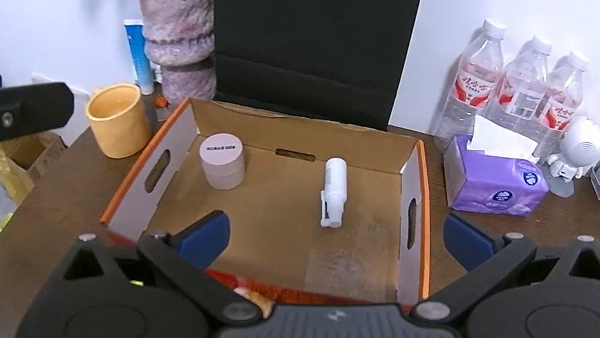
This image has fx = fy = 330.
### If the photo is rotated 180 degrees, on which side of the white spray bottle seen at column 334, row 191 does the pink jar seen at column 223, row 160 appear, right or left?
Right.

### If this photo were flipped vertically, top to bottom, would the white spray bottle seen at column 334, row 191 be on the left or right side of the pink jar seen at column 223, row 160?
Right.

